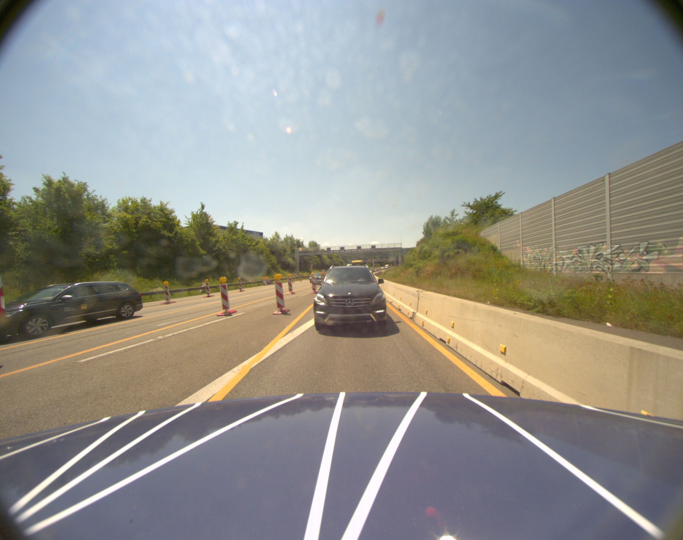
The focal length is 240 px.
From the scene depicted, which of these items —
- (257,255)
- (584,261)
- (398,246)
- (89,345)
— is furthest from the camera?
(398,246)

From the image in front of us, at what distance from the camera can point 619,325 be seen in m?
5.92

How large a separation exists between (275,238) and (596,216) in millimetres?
65626

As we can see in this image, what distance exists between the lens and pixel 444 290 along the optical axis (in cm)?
1563

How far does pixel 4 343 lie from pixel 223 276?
3312 centimetres

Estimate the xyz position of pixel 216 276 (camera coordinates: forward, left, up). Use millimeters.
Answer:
(34401, 18171, -500)

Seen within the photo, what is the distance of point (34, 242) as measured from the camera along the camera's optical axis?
19.1 metres

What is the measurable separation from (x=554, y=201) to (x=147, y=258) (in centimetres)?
3796

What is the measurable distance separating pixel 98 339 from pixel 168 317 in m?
3.70

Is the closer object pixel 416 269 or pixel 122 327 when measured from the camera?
pixel 122 327

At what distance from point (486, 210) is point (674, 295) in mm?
32105

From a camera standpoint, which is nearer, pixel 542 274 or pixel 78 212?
pixel 542 274

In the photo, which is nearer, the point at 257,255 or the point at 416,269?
the point at 416,269

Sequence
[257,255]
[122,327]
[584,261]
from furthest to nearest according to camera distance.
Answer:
[257,255] > [584,261] > [122,327]

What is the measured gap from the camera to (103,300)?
9.31m

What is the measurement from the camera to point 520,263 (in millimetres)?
19502

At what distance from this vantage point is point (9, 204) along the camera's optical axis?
61.9 feet

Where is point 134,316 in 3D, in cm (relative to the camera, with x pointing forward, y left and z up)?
(1054, 916, -191)

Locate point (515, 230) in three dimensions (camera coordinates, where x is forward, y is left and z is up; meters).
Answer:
(21.01, -15.14, 3.73)

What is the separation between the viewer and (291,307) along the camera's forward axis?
11.8 meters

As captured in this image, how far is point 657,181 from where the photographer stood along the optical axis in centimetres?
981

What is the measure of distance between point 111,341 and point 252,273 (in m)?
39.2

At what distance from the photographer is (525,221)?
19387mm
